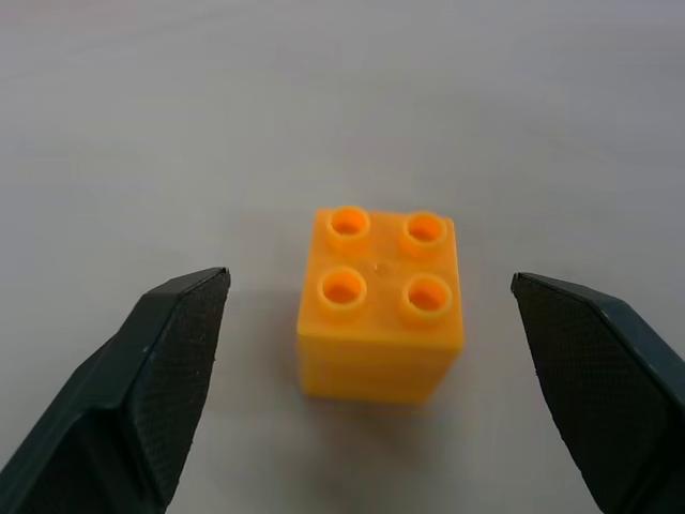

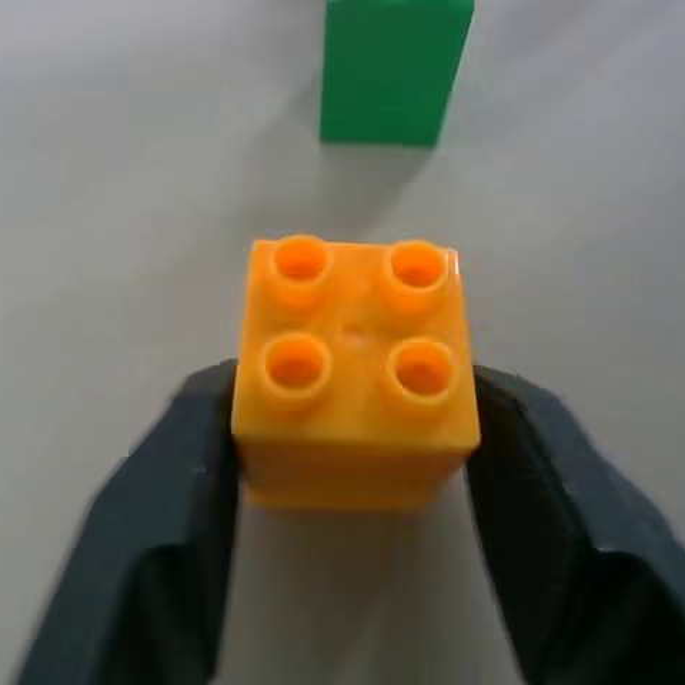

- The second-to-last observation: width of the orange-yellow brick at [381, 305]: 33 mm.
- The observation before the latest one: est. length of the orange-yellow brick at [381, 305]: 46 mm.
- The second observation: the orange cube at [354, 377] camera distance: 78 mm.
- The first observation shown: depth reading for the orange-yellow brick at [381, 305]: 87 mm.
